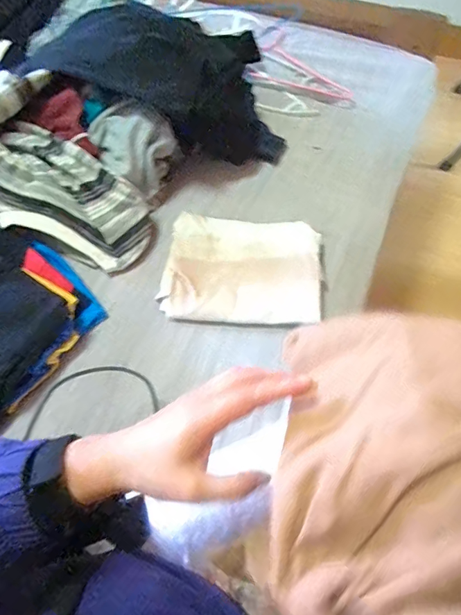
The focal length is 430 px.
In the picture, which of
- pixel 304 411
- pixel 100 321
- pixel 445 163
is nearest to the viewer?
pixel 304 411

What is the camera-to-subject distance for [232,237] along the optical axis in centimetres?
71.9

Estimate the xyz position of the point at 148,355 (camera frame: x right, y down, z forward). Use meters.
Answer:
(-0.125, 0.073, 0.648)

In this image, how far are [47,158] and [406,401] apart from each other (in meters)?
0.636

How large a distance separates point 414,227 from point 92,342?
3.273 ft

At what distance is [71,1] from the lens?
3.325 feet

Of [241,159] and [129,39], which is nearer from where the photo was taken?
[129,39]

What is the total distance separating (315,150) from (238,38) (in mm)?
303

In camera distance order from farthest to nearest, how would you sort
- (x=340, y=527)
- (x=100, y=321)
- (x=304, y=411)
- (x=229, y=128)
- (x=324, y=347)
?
1. (x=229, y=128)
2. (x=100, y=321)
3. (x=324, y=347)
4. (x=304, y=411)
5. (x=340, y=527)

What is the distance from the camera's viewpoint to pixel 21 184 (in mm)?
666

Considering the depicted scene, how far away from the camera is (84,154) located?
26.21 inches

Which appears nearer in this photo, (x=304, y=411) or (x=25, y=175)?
(x=304, y=411)

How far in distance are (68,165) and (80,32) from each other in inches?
9.35

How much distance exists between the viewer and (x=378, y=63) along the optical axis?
0.954 metres

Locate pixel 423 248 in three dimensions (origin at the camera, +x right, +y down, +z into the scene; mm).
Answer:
(548, -167, 1212)

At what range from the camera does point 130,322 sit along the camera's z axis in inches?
25.97

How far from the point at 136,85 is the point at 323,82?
44.9 cm

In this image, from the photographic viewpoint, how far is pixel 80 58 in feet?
2.266

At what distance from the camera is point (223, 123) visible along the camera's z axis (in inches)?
30.69

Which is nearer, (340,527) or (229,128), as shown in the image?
(340,527)

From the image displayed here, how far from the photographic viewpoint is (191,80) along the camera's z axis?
70.1 cm

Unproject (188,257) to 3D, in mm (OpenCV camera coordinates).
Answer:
(-69, -82, 701)

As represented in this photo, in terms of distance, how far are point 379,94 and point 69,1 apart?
76.2cm
